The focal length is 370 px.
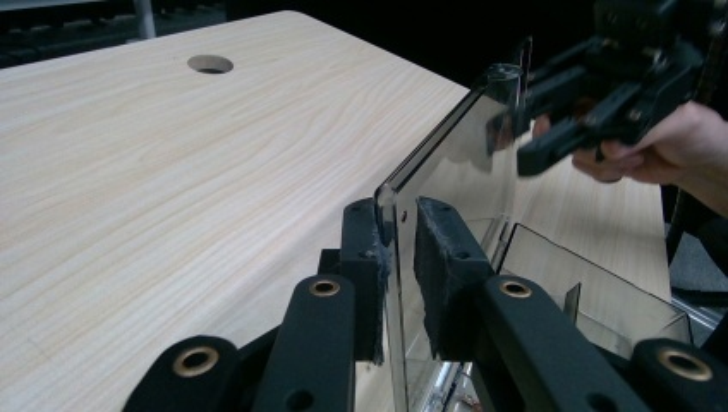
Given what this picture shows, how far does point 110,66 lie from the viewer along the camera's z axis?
0.382m

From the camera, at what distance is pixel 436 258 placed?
0.274 feet

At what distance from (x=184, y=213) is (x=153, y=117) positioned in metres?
0.127

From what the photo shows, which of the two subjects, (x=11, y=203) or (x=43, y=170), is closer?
(x=11, y=203)

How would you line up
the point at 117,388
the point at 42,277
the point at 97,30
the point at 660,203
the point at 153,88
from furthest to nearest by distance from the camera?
the point at 97,30 > the point at 660,203 > the point at 153,88 > the point at 42,277 > the point at 117,388

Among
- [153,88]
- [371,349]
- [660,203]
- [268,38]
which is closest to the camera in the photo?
[371,349]

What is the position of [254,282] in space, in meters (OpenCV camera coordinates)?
(-0.070, 0.049, 0.241)

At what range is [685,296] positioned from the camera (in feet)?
4.030

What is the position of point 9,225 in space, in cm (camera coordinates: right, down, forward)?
(-22.1, 1.2, 23.1)

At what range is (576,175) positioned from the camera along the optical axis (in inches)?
16.95

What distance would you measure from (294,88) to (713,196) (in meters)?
0.413

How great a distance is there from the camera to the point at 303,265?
258 mm

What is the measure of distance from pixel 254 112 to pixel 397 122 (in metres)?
0.156

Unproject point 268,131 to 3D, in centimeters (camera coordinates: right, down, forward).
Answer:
(-9.2, -7.2, 36.0)

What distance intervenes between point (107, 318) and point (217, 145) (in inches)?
6.76

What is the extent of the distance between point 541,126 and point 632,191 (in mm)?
250

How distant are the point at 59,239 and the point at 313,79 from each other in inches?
12.25

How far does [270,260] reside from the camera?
25.5cm

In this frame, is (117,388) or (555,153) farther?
(555,153)

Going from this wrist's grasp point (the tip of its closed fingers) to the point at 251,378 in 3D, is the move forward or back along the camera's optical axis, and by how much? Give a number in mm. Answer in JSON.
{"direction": "back", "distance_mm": 52}

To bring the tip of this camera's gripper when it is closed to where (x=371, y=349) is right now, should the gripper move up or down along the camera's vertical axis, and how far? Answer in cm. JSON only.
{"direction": "down", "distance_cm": 2.5}

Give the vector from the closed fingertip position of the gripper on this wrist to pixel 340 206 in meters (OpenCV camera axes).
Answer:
(-0.029, -0.007, 0.195)

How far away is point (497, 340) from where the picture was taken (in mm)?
63

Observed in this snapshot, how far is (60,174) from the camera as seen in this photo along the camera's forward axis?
26.8cm

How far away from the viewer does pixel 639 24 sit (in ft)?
0.755

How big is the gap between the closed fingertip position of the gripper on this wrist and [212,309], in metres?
0.157

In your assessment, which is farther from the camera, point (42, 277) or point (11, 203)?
point (11, 203)
